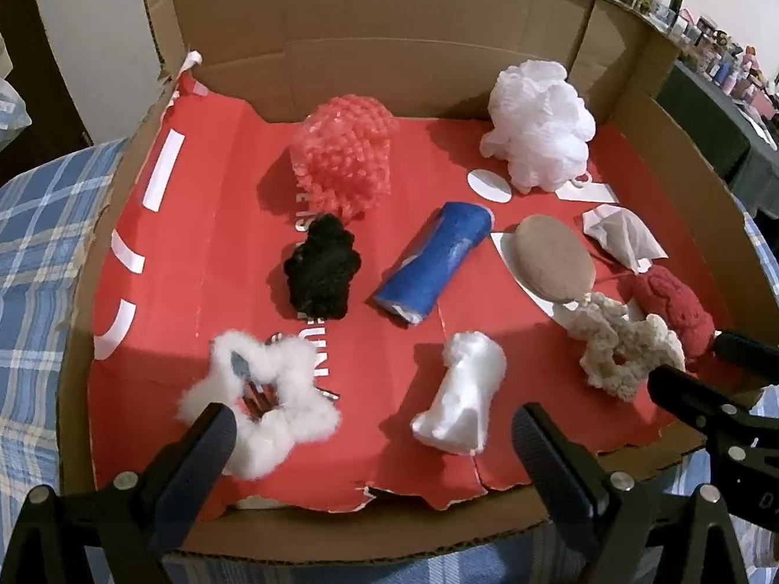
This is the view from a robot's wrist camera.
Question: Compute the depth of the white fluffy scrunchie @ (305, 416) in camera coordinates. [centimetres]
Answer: 13.3cm

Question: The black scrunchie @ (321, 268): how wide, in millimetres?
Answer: 28mm

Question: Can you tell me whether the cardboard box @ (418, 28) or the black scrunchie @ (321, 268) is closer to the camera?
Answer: the black scrunchie

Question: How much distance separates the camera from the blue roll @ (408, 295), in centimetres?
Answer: 16.0cm

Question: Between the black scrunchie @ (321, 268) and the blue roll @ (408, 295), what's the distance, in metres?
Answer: 0.041m

